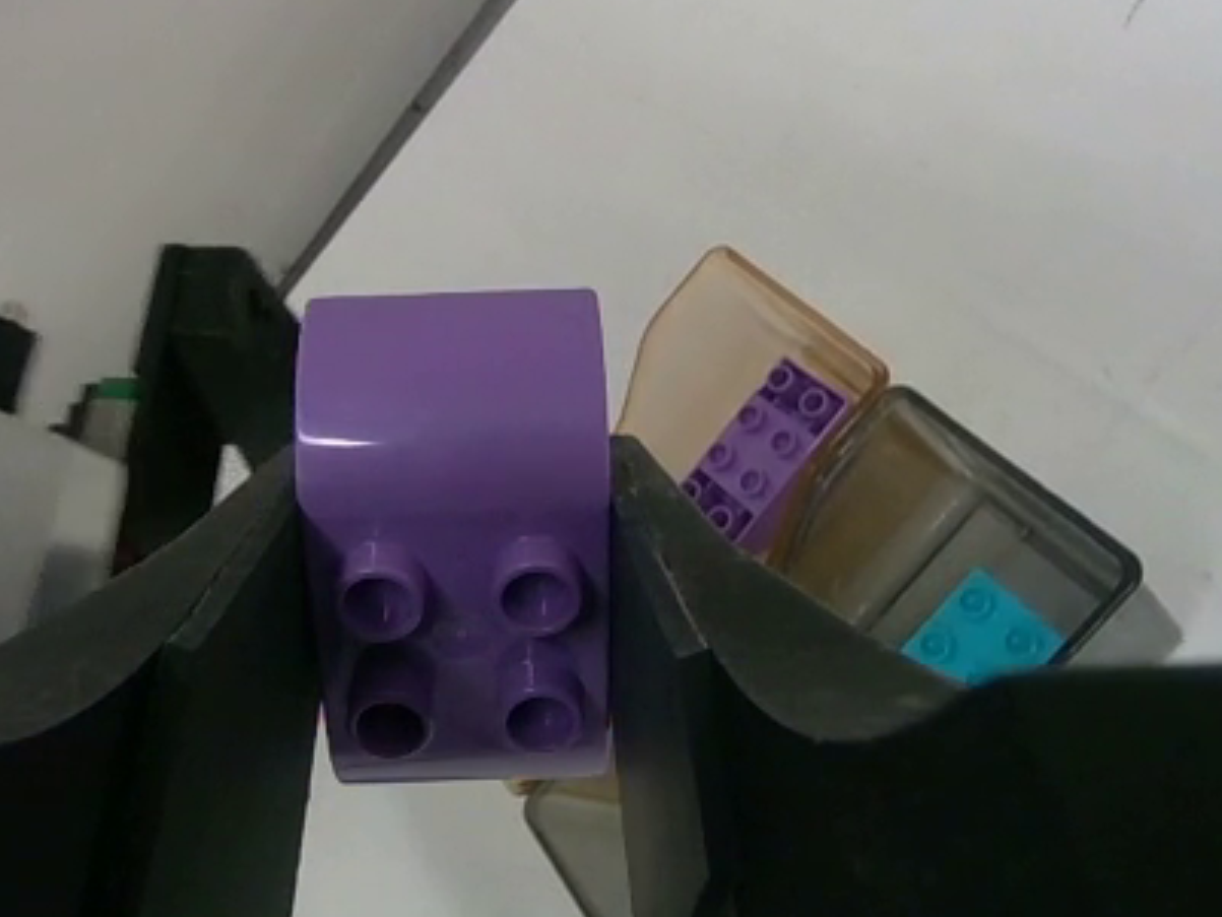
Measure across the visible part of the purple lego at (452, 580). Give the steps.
Actual size ~ 5.2 cm
Edge pixels: (452, 297), (452, 775)
Apparent size = 775 - 297 = 478 px
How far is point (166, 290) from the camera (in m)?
0.228
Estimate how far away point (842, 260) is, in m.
0.424
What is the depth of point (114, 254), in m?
0.667
